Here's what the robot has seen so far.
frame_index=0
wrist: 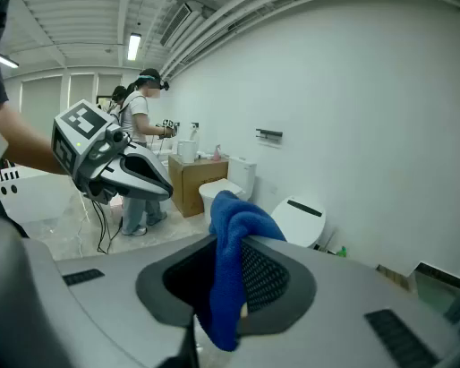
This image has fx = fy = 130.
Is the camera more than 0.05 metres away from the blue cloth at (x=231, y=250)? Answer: yep
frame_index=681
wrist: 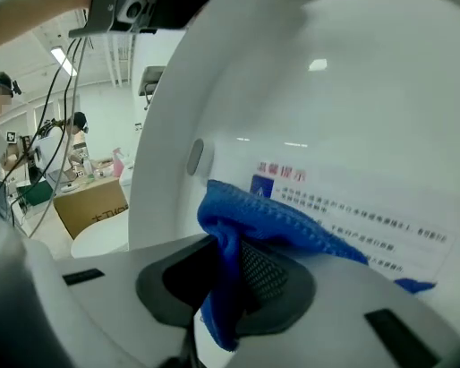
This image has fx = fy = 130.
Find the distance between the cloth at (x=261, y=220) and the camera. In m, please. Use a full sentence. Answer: The distance from the camera to the cloth at (x=261, y=220) comes out to 0.095 metres.
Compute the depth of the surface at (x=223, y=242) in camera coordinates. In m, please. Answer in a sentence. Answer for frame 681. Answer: In camera coordinates, the surface at (x=223, y=242) has a depth of 0.102 metres.
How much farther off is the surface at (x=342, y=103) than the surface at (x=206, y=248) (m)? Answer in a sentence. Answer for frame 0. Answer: From the viewpoint, the surface at (x=342, y=103) is farther than the surface at (x=206, y=248) by approximately 0.729 metres.
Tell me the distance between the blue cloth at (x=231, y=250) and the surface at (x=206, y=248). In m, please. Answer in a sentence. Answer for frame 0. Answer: distance from the blue cloth at (x=231, y=250) to the surface at (x=206, y=248) is roughly 0.019 metres
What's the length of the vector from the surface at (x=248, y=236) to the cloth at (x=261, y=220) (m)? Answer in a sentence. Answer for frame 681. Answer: A string stretched from the surface at (x=248, y=236) to the cloth at (x=261, y=220) would measure 0.017 metres.
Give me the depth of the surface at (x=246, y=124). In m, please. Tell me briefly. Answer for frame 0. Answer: The depth at the surface at (x=246, y=124) is 1.671 metres.
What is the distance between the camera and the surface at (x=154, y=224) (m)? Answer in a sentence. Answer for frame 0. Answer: As far as I can tell, the surface at (x=154, y=224) is 1.426 metres from the camera.
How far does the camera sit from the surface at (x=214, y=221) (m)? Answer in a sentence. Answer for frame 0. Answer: The distance between the lens and the surface at (x=214, y=221) is 0.112 metres.
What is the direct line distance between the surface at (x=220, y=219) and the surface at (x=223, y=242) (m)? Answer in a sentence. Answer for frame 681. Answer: In the real scene, the surface at (x=220, y=219) and the surface at (x=223, y=242) are separated by 0.018 metres, point to point.
